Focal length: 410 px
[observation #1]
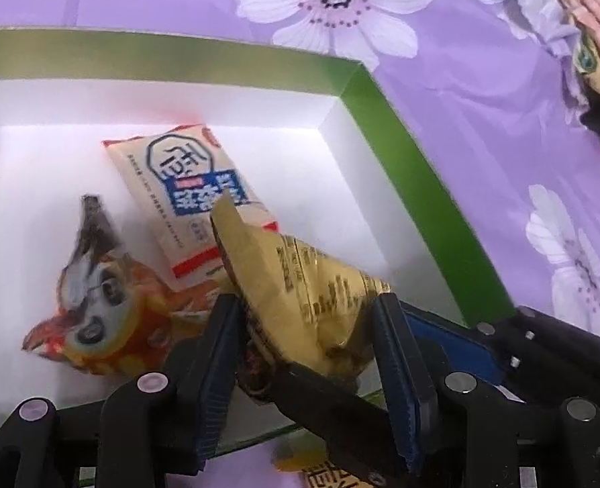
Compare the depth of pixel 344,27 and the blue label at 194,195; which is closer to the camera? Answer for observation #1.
The blue label at 194,195.

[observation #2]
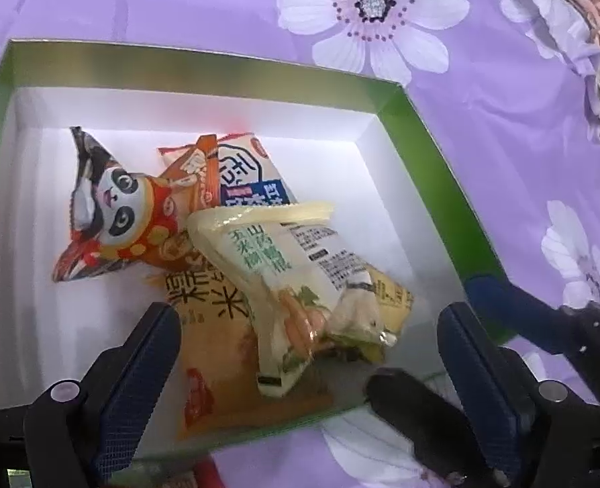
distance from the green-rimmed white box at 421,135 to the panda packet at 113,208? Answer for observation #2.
206 mm.

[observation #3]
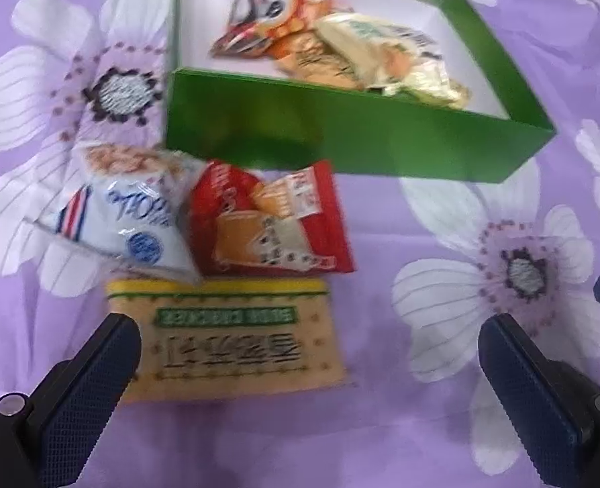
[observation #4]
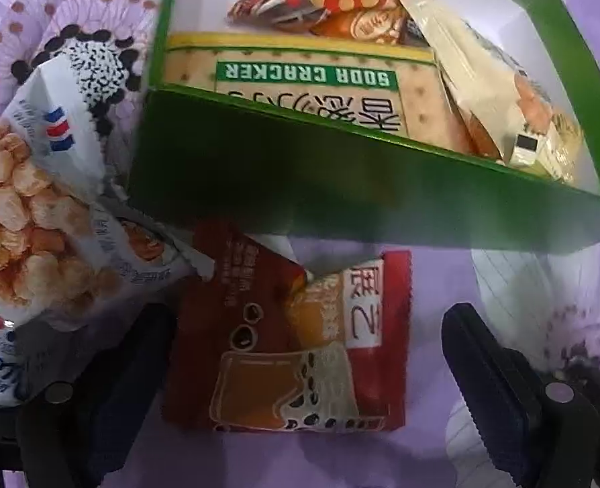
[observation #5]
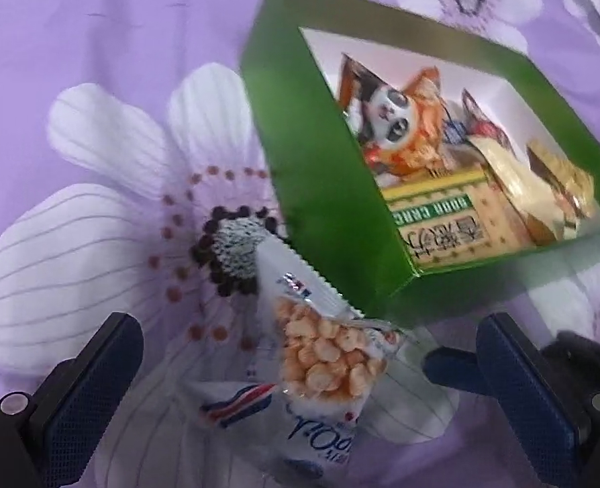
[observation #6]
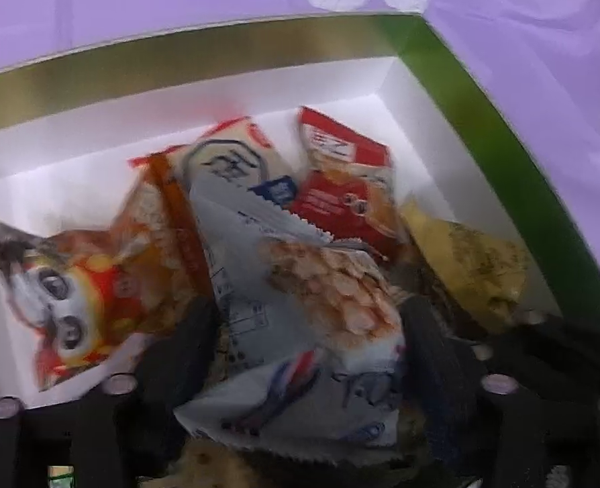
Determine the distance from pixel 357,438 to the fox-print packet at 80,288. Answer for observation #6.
95 mm.

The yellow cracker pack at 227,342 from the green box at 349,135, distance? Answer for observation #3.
125 mm.

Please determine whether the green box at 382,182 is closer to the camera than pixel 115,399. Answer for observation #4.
Nope.

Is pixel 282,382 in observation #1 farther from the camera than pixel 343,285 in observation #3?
Nope.

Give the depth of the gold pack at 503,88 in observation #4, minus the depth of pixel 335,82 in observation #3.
-95 mm.

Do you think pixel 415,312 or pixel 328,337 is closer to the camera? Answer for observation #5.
Pixel 328,337.

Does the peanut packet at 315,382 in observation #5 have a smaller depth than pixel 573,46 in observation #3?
Yep.

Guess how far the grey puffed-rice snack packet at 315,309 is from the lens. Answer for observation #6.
91 mm.

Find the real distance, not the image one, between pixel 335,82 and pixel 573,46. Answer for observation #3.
534 mm.

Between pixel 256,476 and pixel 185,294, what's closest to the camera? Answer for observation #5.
Pixel 256,476.

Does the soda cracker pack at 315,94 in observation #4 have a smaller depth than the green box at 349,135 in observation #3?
Yep.

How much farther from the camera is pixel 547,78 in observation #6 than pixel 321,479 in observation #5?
199 mm.

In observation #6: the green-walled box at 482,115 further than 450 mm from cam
Nope.

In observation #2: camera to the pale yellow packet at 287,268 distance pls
171 mm.

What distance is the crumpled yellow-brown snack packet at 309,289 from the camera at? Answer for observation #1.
119 mm.

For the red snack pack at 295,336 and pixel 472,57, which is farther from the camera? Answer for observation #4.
Pixel 472,57.

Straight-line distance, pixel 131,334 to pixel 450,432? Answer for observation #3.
172 mm.

